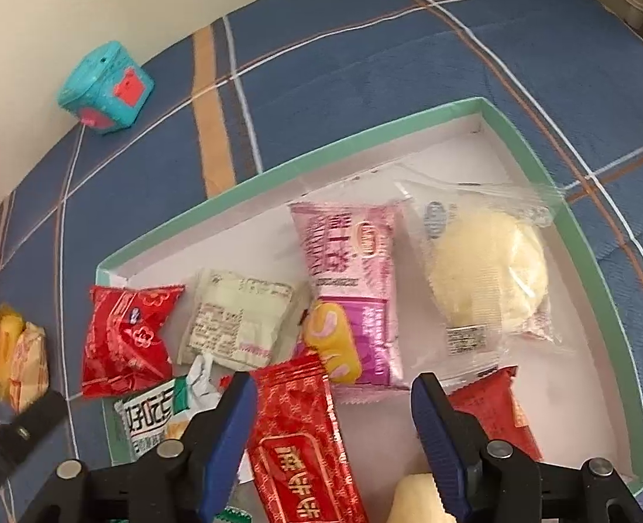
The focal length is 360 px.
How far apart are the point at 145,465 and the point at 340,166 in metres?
0.19

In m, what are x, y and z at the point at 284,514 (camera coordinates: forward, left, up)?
(0.147, 0.019, -0.126)

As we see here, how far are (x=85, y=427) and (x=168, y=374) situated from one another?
5.04 inches

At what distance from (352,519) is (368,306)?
102 mm

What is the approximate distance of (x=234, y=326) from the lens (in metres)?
0.19

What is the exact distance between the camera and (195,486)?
0.06 metres

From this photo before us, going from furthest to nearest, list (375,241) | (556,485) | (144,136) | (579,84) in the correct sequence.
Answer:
1. (144,136)
2. (579,84)
3. (375,241)
4. (556,485)

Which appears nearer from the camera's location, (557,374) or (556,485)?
(556,485)

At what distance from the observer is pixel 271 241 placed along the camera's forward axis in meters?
0.22

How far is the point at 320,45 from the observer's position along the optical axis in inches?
11.08

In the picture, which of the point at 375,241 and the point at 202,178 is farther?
the point at 202,178

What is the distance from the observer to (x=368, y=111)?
0.779 ft

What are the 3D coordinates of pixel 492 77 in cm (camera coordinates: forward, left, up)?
(21.9, -12.4, 13.8)

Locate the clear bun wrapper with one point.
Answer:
(485, 270)

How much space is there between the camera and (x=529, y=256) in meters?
0.13

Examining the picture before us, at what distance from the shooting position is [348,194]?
21.8 centimetres

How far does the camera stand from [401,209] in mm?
175

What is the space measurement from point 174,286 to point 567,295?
9.51 inches
